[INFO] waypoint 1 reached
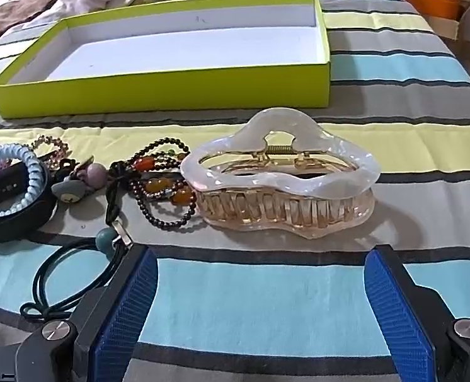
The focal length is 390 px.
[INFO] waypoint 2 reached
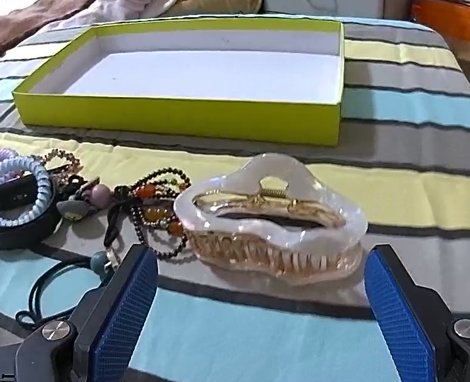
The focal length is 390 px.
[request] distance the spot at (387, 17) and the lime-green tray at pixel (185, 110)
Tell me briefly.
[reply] Just about 946mm.
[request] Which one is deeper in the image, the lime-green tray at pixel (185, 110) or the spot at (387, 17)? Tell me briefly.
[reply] Probably the spot at (387, 17).
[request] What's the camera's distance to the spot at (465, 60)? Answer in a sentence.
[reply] That's 969mm.
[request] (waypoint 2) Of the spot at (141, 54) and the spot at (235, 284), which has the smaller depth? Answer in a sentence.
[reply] The spot at (235, 284) is nearer.
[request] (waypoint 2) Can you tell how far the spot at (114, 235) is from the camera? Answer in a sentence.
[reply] The spot at (114, 235) sits about 214mm away.
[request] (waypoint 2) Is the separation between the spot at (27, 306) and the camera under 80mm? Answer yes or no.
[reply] no
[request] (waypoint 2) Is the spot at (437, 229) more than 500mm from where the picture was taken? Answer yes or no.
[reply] no
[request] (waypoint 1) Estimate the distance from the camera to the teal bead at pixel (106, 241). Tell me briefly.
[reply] Looks like 180mm.
